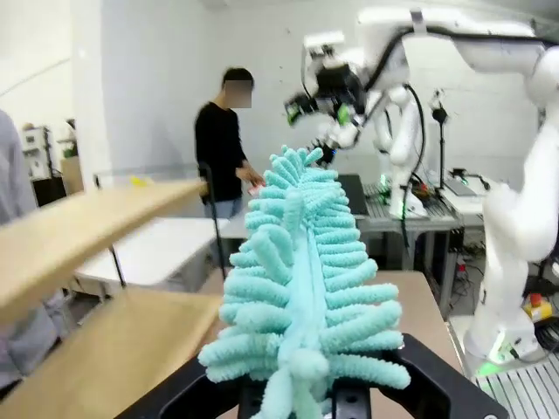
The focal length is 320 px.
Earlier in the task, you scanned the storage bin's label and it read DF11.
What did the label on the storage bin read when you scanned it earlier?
The storage bin's label read DF11.
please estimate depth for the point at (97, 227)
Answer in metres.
0.23 metres
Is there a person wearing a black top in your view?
Yes, a person in a black top is standing in the background.
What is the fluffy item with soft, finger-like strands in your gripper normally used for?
Dusting or cleaning surfaces
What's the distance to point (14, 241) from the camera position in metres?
0.21 metres
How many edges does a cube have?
A cube has twelve edges.
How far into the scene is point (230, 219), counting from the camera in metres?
2.05 metres
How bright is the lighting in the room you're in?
Bright, with washed-out whites
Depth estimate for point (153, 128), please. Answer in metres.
2.07 metres
